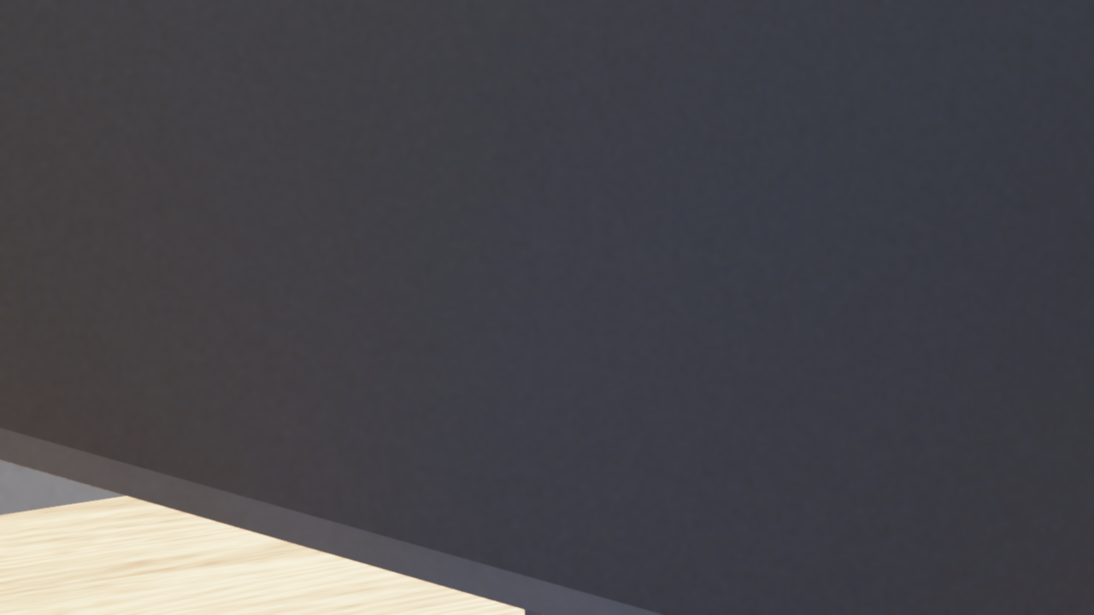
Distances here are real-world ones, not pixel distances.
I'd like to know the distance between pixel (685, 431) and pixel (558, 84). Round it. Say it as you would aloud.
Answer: nine centimetres
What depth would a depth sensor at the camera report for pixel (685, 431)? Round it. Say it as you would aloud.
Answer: eighty-one centimetres
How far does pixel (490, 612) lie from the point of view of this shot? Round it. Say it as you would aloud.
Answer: one hundred eight centimetres
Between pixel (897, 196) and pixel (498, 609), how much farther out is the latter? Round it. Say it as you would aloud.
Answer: thirty-two centimetres
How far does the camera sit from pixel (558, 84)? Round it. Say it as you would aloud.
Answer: seventy-eight centimetres
